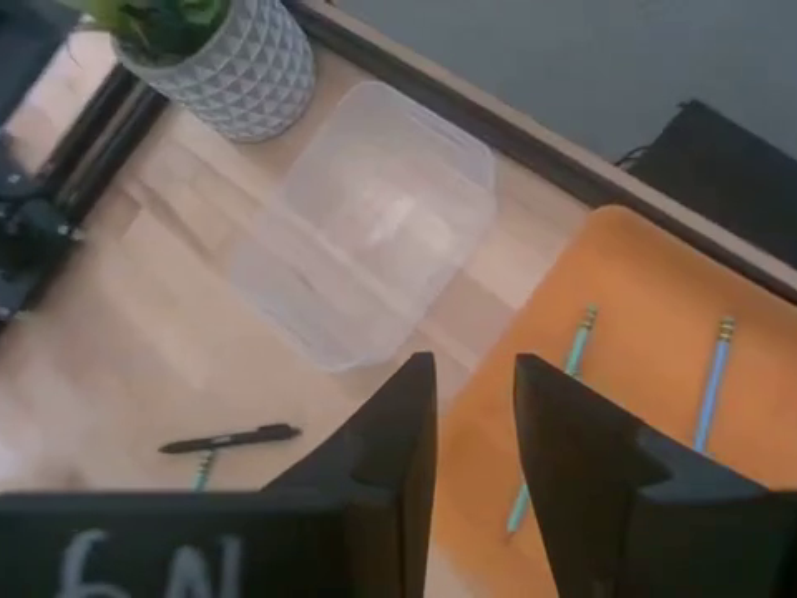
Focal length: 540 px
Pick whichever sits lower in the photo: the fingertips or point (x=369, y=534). Point (x=369, y=534).
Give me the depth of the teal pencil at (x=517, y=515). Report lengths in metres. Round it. 0.39m.
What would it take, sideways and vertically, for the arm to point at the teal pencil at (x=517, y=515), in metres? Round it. Right: 0.06m, down: 0.23m.
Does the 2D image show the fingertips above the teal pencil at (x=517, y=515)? Yes.
